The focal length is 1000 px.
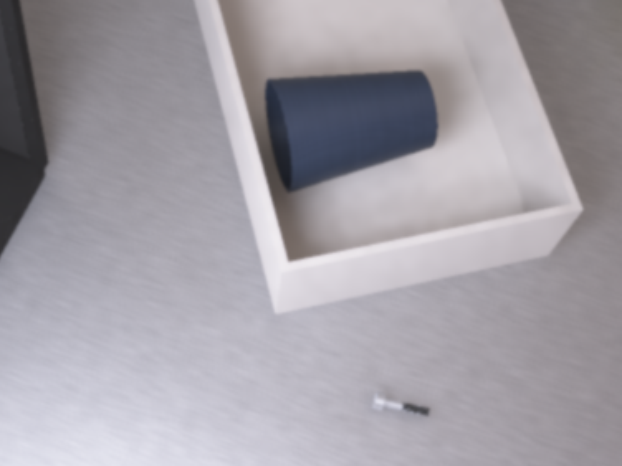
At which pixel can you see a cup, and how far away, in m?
(346, 123), 0.656 m

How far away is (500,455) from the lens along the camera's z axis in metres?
0.65

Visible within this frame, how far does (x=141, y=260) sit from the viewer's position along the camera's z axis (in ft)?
2.24

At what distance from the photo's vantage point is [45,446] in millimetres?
625

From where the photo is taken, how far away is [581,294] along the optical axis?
0.70 meters

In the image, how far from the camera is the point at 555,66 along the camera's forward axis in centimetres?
77.8

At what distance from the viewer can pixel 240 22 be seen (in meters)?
0.77

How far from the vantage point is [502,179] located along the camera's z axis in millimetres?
729

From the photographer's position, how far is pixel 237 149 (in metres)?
0.70
